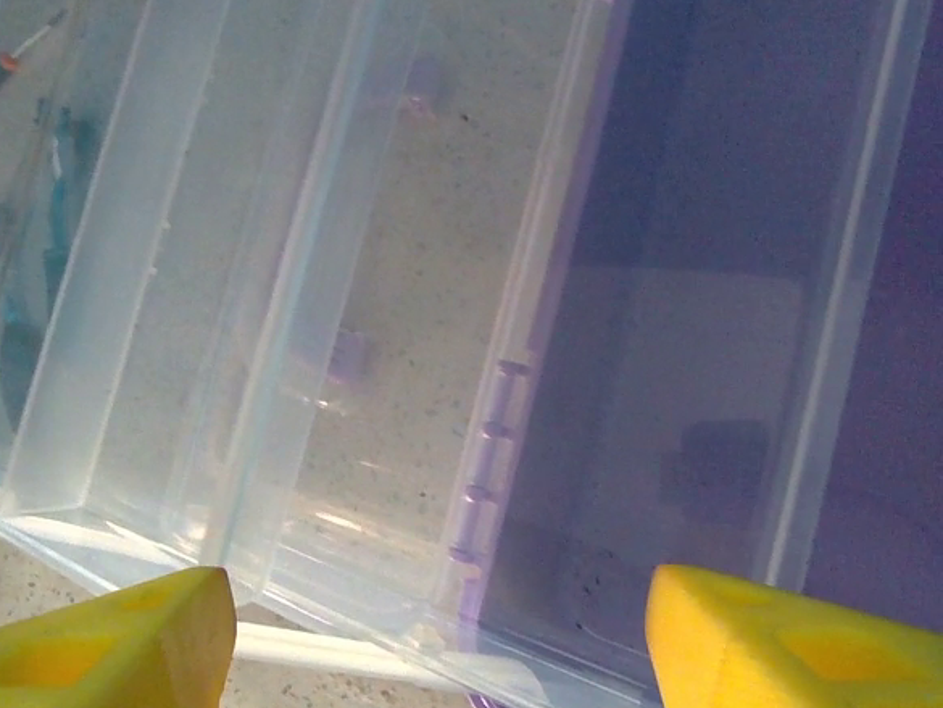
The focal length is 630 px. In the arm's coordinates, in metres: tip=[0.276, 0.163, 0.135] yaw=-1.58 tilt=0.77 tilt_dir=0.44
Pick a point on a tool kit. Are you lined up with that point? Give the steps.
Tool kit: at (395, 294)
Spot straight below the gripper: (585, 545)
Error right in the image ≈ -0.067 m
Error up in the image ≈ 0.094 m
Image right, in the arm's axes = (cos(yaw), sin(yaw)) = (cos(-1.58), sin(-1.58)) = (-0.009, -1.000)
Image up, in the arm's axes = (-sin(yaw), cos(yaw)) = (1.000, -0.009)
Move = error right * image right + error up * image up = -0.067 * (-0.009, -1.000) + 0.094 * (1.000, -0.009) = (0.095, 0.066) m
Target = tip + move = (0.276, 0.163) + (0.095, 0.066) = (0.371, 0.229) m
Length of the move = sqrt(0.095^2 + 0.066^2) = 0.116 m
Lined up (within 0.02 m)? 0.116 >= 0.02, so no
